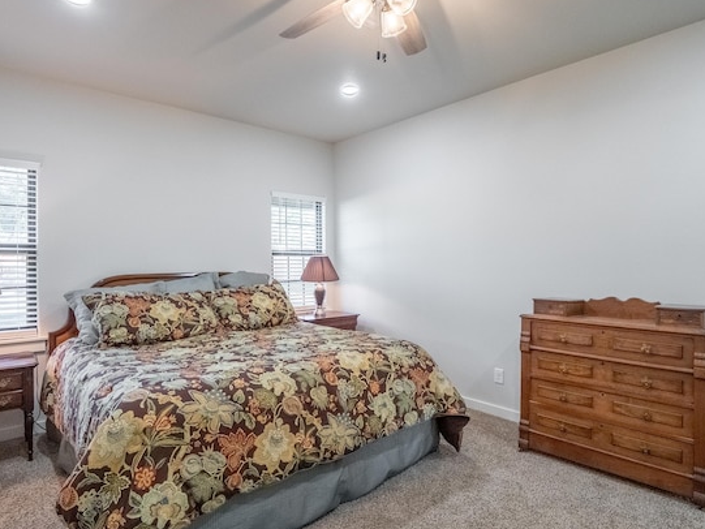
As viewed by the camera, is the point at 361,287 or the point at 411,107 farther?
the point at 361,287

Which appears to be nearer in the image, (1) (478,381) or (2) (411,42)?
(2) (411,42)

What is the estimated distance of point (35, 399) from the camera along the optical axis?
2949mm

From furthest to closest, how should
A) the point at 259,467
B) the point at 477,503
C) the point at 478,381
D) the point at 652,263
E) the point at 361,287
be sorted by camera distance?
the point at 361,287, the point at 478,381, the point at 652,263, the point at 477,503, the point at 259,467

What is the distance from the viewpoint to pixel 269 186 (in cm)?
437

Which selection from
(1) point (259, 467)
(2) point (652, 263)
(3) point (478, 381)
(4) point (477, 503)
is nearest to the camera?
(1) point (259, 467)

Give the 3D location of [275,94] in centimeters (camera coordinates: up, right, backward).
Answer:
(139, -64, -343)

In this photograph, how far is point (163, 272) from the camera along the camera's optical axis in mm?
3610

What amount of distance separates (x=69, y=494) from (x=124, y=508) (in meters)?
0.19

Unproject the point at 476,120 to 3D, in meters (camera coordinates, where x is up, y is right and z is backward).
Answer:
(1.20, 1.03, -3.60)

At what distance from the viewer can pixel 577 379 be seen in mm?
2646

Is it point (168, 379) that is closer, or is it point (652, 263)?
point (168, 379)

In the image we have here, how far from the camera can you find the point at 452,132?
12.4 feet

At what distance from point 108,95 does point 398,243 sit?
2.84m

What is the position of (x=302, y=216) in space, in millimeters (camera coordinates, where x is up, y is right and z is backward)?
(538, -568, -4739)

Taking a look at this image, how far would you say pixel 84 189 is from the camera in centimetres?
321

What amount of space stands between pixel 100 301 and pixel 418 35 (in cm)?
252

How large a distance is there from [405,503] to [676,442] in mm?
1448

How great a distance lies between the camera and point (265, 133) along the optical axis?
4335 millimetres

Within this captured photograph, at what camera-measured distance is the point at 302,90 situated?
3365mm

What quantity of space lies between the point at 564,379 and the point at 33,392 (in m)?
3.34

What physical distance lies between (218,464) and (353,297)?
3134 millimetres

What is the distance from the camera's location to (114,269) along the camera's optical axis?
132 inches
